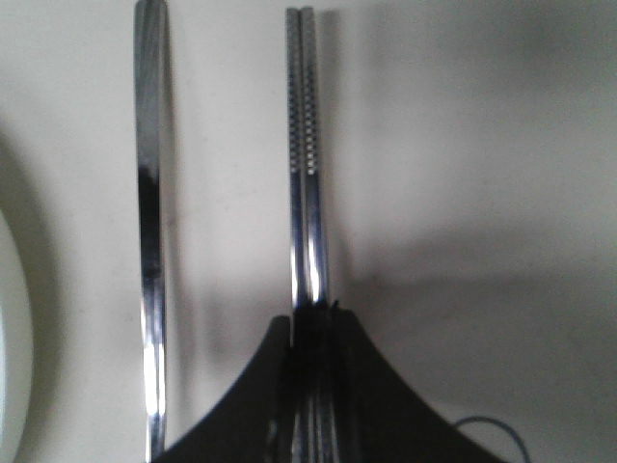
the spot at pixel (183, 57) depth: 0.14 metres
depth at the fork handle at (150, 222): 0.14 metres
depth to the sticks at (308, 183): 0.13 metres
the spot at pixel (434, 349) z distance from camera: 0.13 metres
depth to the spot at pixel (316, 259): 0.13 metres
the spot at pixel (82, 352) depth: 0.15 metres
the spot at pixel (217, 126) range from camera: 0.14 metres
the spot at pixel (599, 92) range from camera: 0.12 metres
